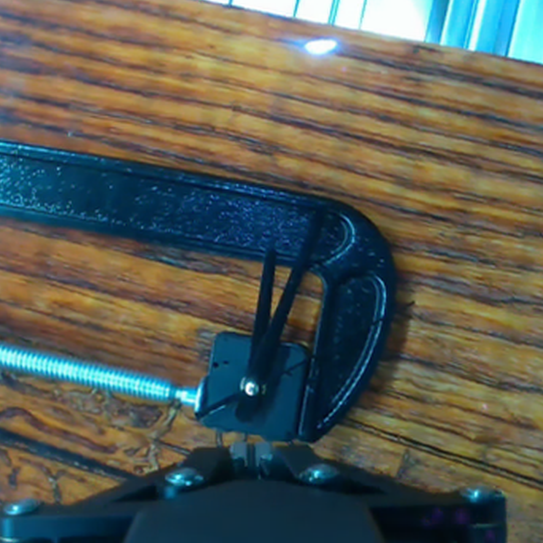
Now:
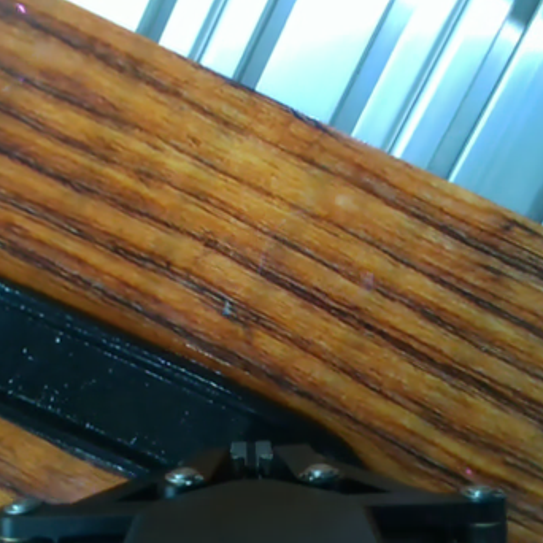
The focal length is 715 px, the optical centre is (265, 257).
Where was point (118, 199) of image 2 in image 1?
[172, 94]
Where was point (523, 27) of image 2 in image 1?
out of view
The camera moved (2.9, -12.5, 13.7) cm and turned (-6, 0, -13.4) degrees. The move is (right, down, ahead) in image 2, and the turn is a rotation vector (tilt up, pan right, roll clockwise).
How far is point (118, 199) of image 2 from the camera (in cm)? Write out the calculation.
In image 1: (172, 94)
Lens distortion: small
Corrected for the turn = (172, 94) rotated by (6, 0, 13.4) degrees = (220, -4)
Shift in y = -4 - 199 = -203 px
Pixels from centre = -4 - 257 = -261 px
Depth = (focal length * move down - pixels from centre * move ahead) / shift = (715 * (-12.5) - (-261) * 13.7) / (-203) = (-8937.5 - (-3575.7)) / (-203) = -5361.8 / (-203) = 26.4 cm
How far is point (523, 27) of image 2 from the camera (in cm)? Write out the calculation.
In image 1: out of view, so can't triangulate
Depth by eye ≈ 25.2 cm
